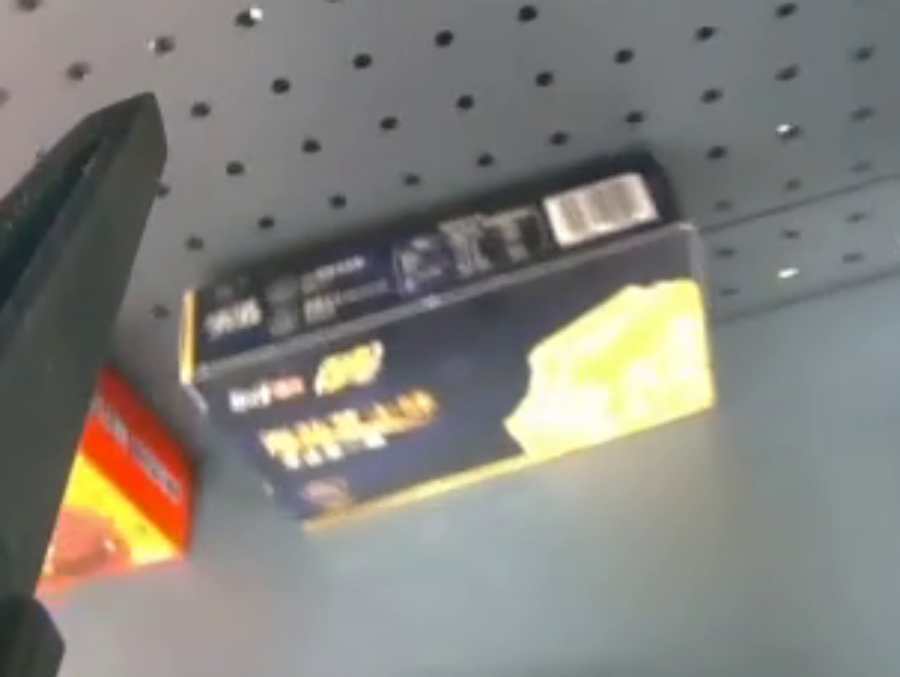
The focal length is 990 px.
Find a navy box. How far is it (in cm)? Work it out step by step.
Position in the image: (475, 341)
Edges: (209, 420), (698, 273)
Span in the image = sqrt((698 - 209)**2 + (420 - 273)**2) = 511 px
Real span ~ 16.0 cm
Distance = focal length * real span / span in the image = 990 * 16.0 / 511 = 31.0 cm
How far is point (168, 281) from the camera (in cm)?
33.3
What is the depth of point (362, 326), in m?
0.297
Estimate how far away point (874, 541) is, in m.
0.320
